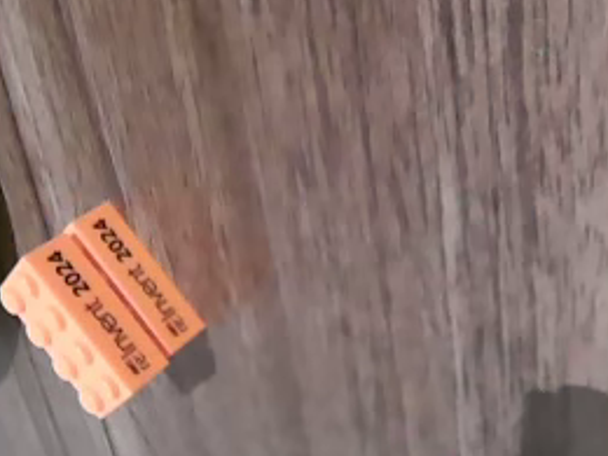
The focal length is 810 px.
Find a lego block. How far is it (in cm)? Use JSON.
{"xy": [71, 312], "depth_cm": 16.0}
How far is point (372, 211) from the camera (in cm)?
13.4
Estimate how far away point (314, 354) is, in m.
0.158
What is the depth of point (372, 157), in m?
0.129
